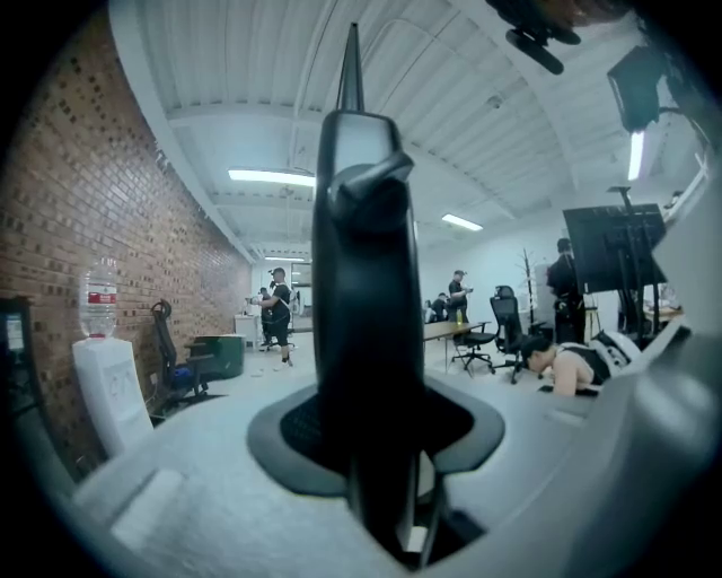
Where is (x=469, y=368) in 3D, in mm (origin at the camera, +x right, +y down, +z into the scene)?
(1352, 1047, 1851)

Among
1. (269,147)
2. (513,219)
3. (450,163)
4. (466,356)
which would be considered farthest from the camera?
(513,219)

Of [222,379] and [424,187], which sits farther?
[424,187]

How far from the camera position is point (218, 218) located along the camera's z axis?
6.808 feet

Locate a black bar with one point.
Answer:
[363, 260]

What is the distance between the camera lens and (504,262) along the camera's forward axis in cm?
281.4

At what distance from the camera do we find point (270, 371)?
78.94 inches

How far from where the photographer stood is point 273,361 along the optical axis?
7.889 ft

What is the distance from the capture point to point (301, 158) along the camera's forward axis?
157.0 cm

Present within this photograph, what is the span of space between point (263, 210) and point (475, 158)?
3180 millimetres

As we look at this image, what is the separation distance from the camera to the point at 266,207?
7.086ft

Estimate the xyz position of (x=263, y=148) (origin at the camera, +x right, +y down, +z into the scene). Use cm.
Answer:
(-105.1, -144.8, 131.8)

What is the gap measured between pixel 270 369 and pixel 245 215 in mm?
2580

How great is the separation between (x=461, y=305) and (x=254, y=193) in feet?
11.28

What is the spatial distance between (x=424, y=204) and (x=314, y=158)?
1897 millimetres

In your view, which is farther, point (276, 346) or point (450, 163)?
point (276, 346)

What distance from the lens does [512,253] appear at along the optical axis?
2.68m

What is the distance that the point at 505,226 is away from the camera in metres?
2.75
